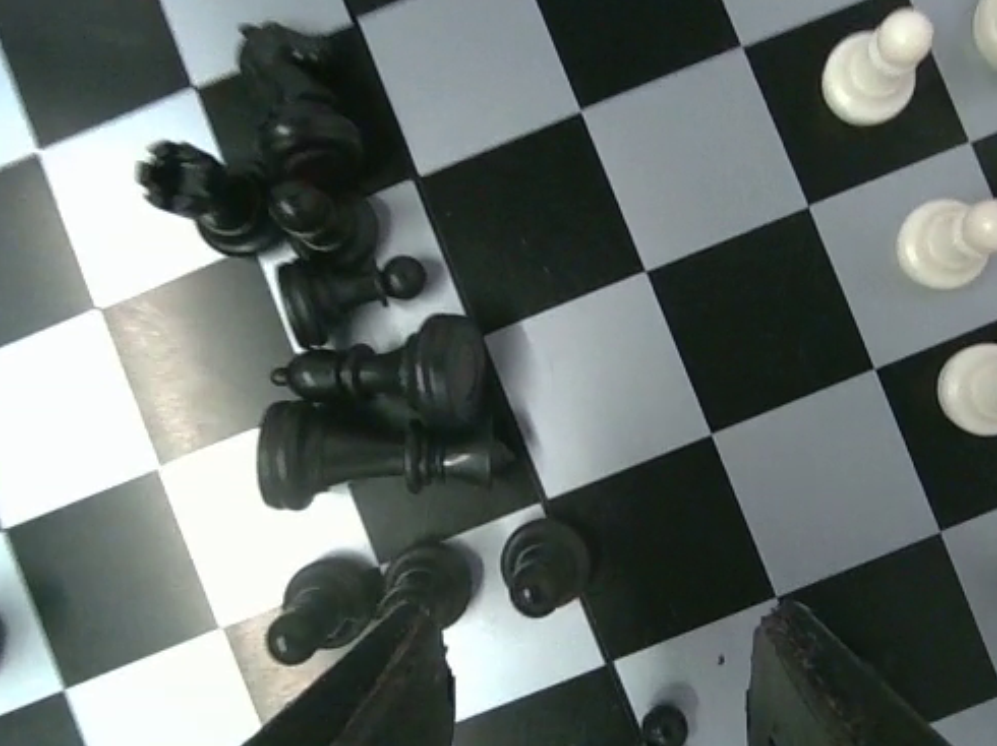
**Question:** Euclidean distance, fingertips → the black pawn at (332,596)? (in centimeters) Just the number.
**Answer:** 6.1

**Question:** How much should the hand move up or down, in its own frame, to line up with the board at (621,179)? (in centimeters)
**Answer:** 3.9 up

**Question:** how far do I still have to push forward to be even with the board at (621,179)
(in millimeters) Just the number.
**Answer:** 73

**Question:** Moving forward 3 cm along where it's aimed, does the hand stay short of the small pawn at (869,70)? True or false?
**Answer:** True.

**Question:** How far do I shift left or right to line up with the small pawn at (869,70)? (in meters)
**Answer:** 0.045 right

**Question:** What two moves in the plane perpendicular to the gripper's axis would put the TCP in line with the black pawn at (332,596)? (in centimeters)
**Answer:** 4.6 left, 2.4 down

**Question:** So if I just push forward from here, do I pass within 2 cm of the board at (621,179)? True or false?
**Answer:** False.

